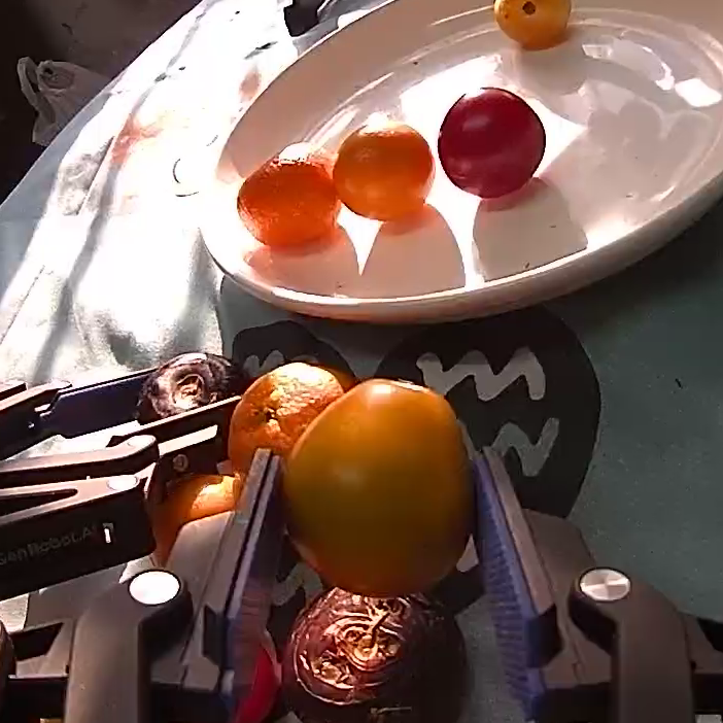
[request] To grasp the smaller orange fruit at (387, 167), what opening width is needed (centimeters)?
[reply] 3.6 cm
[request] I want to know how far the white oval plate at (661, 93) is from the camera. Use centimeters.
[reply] 23.3 cm
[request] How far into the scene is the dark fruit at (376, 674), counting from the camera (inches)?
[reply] 4.8 in
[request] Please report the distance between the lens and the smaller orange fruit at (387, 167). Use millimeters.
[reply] 224 mm
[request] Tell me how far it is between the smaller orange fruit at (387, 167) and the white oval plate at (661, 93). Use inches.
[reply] 4.7 in
